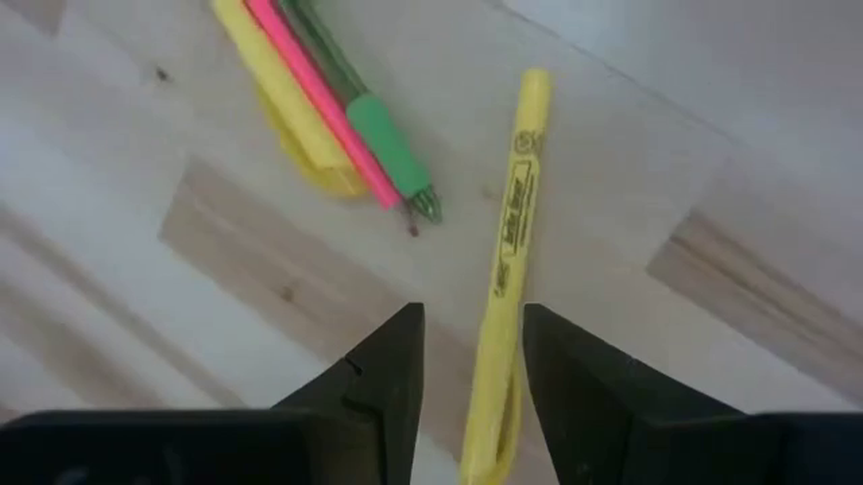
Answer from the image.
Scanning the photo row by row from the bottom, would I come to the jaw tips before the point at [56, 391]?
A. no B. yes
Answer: A
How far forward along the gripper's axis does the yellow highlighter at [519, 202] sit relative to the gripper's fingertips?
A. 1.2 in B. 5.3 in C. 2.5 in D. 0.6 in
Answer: A
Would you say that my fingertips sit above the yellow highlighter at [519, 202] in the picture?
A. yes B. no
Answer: B
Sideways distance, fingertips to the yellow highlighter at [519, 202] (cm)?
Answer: right 1.6 cm
